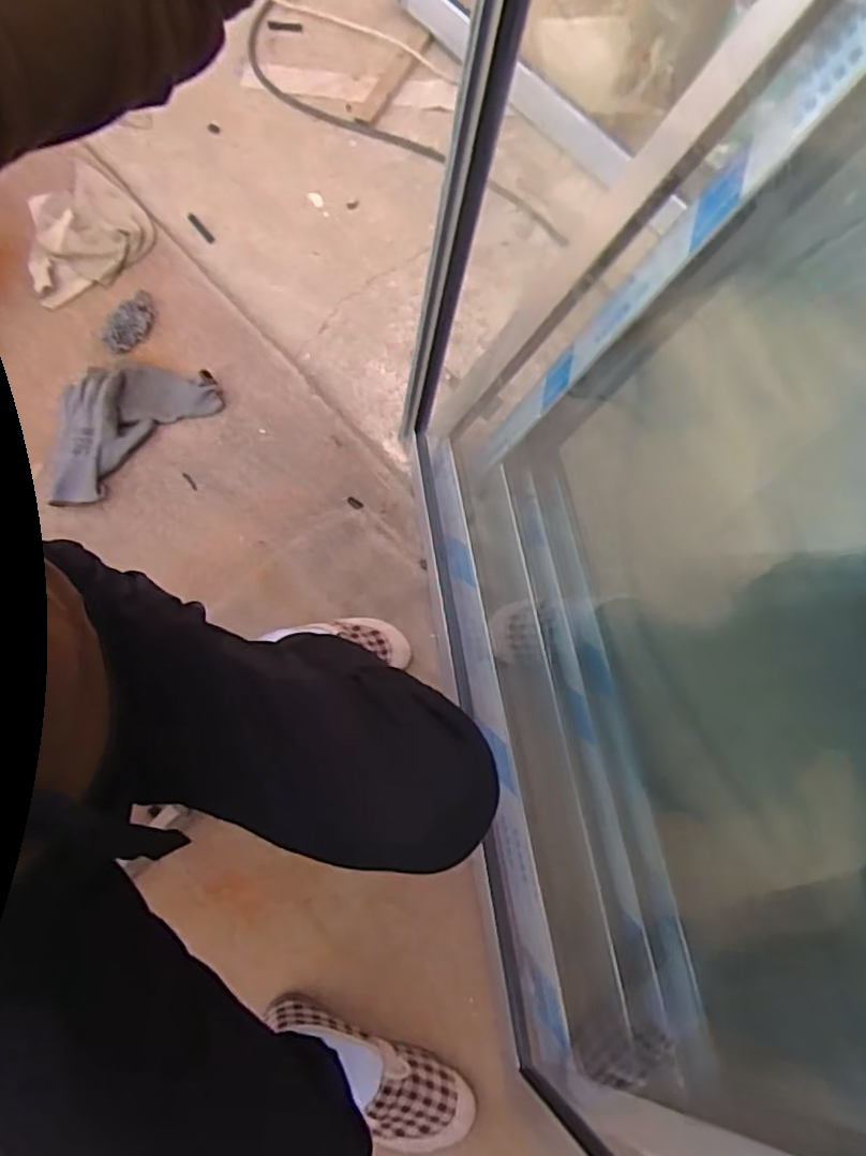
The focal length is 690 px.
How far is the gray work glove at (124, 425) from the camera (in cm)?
107.8
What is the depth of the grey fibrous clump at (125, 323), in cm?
115.1
